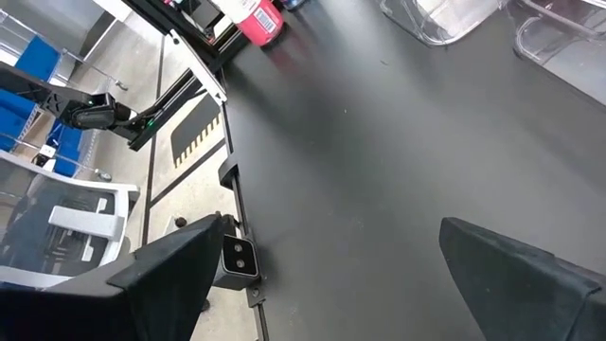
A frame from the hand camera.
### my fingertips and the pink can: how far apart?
44.9cm

